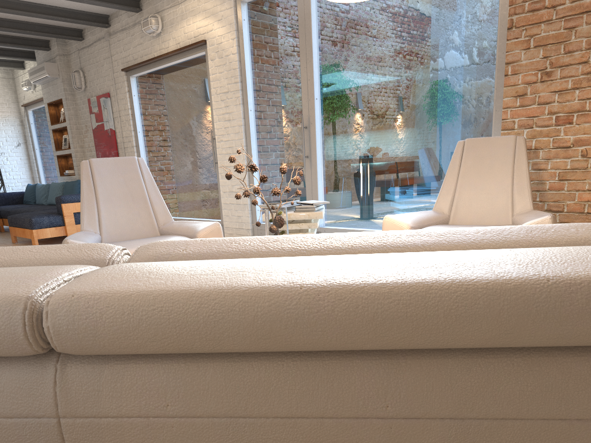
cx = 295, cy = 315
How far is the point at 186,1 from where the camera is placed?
590cm

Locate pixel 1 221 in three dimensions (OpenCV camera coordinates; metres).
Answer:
(-5.17, -1.64, 8.84)

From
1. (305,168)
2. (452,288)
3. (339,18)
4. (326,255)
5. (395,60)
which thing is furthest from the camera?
(305,168)

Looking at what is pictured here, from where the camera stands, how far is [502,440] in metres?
0.65

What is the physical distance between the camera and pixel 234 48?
5.52 metres

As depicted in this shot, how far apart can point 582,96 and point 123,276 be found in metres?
3.67

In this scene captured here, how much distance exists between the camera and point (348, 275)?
65 cm

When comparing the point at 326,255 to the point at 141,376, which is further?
the point at 326,255

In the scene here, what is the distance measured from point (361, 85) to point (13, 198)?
7792mm

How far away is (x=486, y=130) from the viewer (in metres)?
3.92

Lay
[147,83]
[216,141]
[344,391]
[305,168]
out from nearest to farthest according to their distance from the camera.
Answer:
[344,391] < [305,168] < [216,141] < [147,83]

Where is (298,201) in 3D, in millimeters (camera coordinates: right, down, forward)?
(23, -1002, 4435)

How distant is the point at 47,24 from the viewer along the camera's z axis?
7397mm

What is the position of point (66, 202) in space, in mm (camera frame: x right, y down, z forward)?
(-3098, -1531, 6811)

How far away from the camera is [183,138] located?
6749 millimetres

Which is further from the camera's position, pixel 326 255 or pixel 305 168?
pixel 305 168

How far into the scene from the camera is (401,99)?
4.36m

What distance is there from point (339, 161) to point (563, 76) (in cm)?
211

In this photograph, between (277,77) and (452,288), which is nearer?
(452,288)

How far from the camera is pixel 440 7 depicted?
3.94 meters

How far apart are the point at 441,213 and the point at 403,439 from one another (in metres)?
3.18

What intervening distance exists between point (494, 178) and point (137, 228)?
8.45 ft

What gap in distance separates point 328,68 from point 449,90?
1331 millimetres
